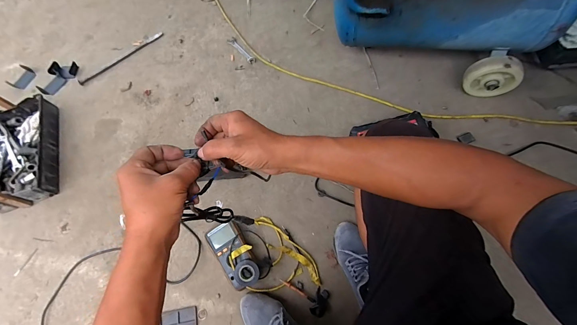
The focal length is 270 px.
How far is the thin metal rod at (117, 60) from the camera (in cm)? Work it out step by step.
Opposite edges: (78, 83), (164, 34)
Physical size across the view ≈ 36.0 cm
Apparent size = √((164 − 78)² + (83 − 34)²) = 99 px
Distance from the camera = focal length × physical size / apparent size = 270 × 36.0 / 99 = 98.2 cm
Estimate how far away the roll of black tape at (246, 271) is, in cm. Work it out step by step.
Opposite edges: (246, 259), (246, 286)
Physical size across the view ≈ 6.7 cm
Apparent size = 286 − 259 = 27 px
Distance from the camera = focal length × physical size / apparent size = 270 × 6.7 / 27 = 67.0 cm
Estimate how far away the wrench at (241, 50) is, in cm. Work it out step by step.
Opposite edges: (229, 39), (254, 62)
Physical size across the view ≈ 12.2 cm
Apparent size = √((254 − 229)² + (62 − 39)²) = 34 px
Distance from the camera = focal length × physical size / apparent size = 270 × 12.2 / 34 = 96.9 cm
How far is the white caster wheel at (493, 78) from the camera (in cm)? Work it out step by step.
Opposite edges: (462, 80), (524, 71)
Physical size across the view ≈ 16.7 cm
Apparent size = √((524 − 462)² + (80 − 71)²) = 63 px
Distance from the camera = focal length × physical size / apparent size = 270 × 16.7 / 63 = 71.6 cm
